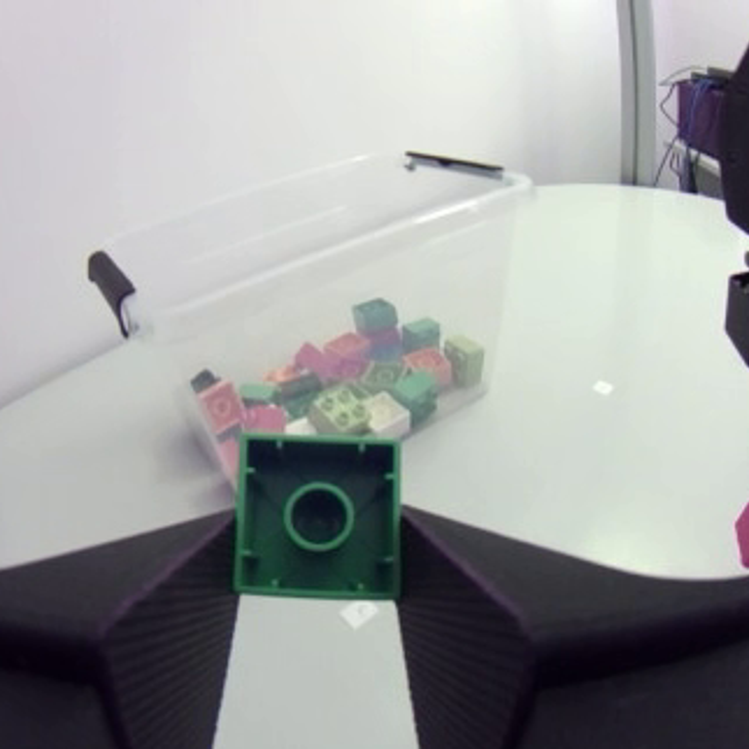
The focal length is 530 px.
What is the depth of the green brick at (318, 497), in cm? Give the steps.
Real size ≈ 3.1 cm
Edges: (315, 595), (321, 437)
Size in pixels = sqrt((321 - 315)^2 + (595 - 437)^2) = 158 px
Depth = focal length * real size / size in pixels = 530 * 3.1 / 158 = 10.4 cm
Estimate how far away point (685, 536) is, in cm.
27.0
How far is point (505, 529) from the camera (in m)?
0.313
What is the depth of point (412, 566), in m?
0.087
